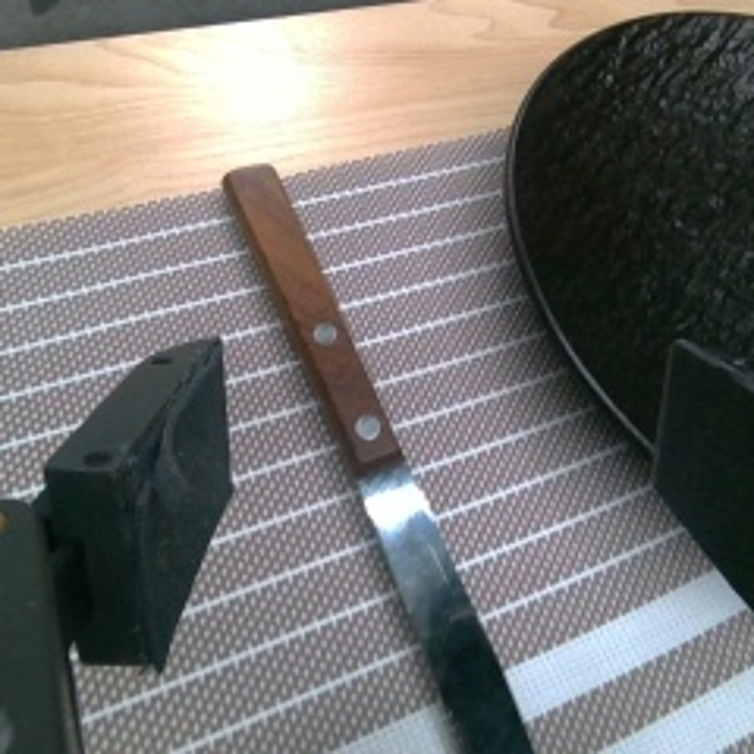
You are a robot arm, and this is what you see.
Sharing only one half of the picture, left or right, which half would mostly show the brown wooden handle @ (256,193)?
left
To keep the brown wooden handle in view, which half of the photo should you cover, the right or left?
right
